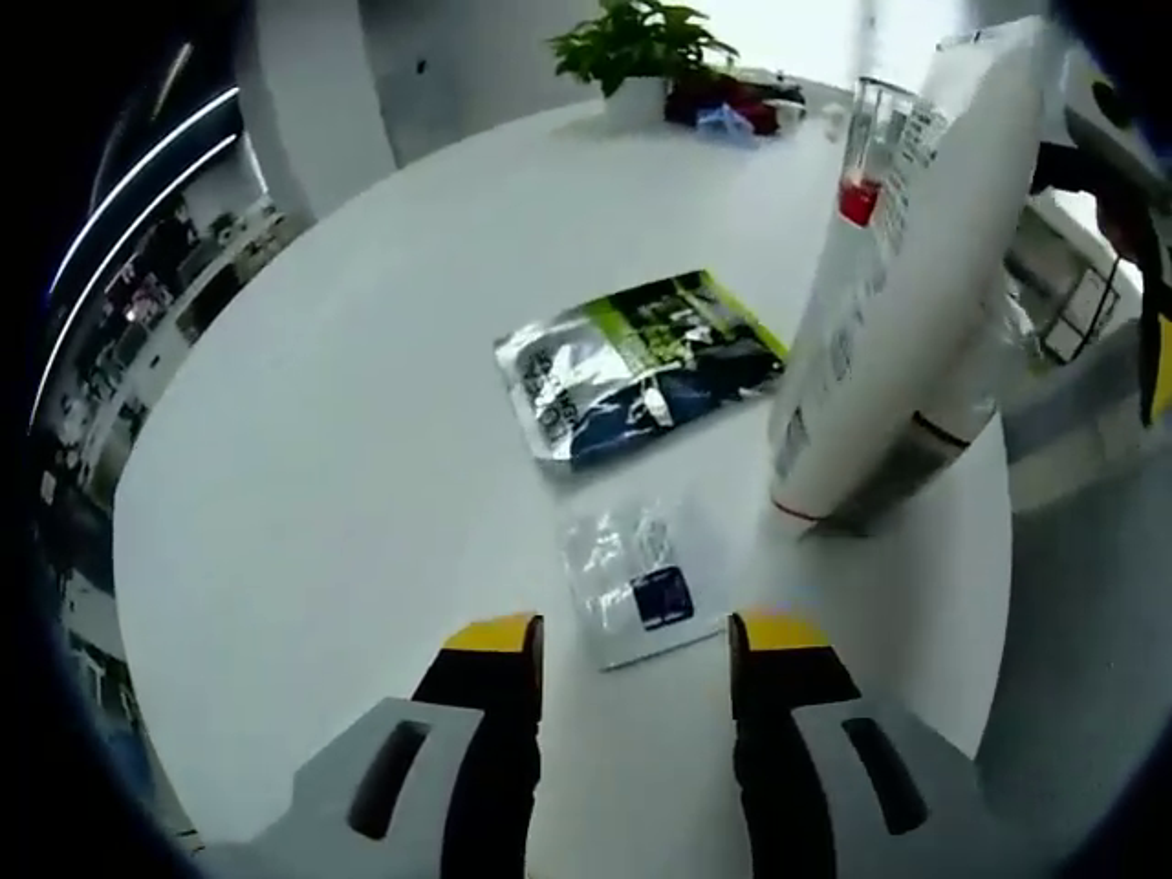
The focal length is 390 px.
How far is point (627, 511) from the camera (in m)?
0.17
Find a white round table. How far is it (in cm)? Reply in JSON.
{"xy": [330, 458], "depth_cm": 19.6}
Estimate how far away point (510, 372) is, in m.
0.22
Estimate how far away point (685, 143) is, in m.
0.51
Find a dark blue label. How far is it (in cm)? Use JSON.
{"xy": [640, 585], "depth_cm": 15.1}
